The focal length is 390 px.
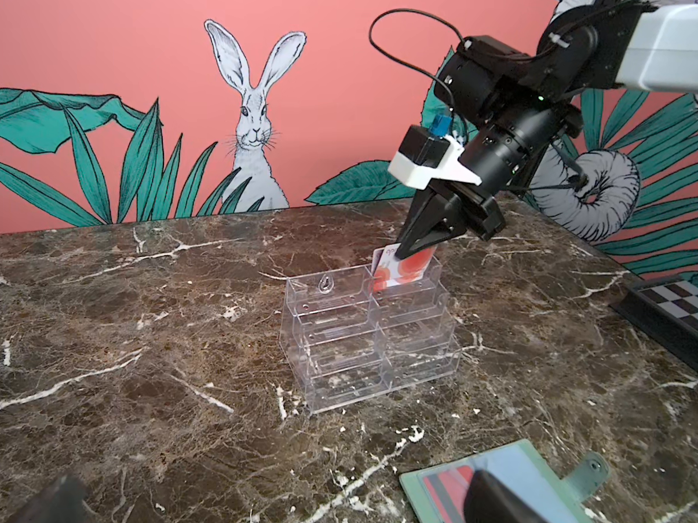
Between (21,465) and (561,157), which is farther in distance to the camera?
(561,157)

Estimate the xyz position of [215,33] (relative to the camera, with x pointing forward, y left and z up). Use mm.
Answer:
(569, 205, 323)

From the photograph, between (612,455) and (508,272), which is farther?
(508,272)

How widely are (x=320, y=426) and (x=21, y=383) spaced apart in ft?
1.06

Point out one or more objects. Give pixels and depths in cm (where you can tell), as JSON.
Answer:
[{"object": "card holder", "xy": [426, 491], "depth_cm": 37.8}, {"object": "clear acrylic tiered stand", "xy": [368, 343]}]

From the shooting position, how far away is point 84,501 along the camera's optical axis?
0.29m

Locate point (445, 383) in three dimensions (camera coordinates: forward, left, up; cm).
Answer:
(50.0, -10.9, -13.8)

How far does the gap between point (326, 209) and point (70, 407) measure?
0.54 m

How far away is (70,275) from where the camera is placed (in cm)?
48.7

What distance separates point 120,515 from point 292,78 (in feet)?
2.04

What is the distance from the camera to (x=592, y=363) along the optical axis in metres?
0.59

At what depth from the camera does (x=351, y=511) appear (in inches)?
13.96

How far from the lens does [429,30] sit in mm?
742

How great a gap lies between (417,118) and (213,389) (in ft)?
2.12

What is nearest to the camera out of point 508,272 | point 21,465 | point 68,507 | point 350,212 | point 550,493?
point 68,507

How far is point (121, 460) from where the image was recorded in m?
0.33

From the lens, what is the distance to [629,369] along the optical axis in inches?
23.43

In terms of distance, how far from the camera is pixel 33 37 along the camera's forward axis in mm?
454
